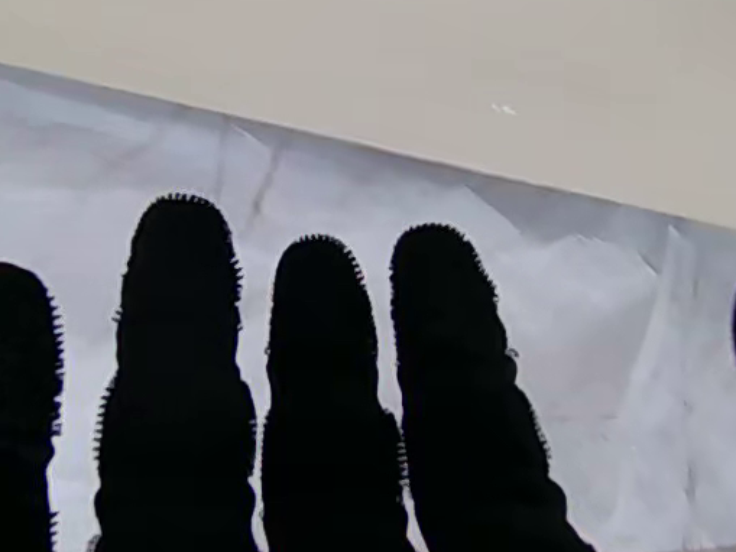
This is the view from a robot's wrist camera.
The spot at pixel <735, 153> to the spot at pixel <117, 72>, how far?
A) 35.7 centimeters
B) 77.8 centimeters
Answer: A
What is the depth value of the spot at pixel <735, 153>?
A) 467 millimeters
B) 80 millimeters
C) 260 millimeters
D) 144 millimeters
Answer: A
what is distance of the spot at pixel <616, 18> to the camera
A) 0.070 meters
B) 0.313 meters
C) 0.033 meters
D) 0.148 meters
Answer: B
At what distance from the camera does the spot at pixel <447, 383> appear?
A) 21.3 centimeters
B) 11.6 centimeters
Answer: B
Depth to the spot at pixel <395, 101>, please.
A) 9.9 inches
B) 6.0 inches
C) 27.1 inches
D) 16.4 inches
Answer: D
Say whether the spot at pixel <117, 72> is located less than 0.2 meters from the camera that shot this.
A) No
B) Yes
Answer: A
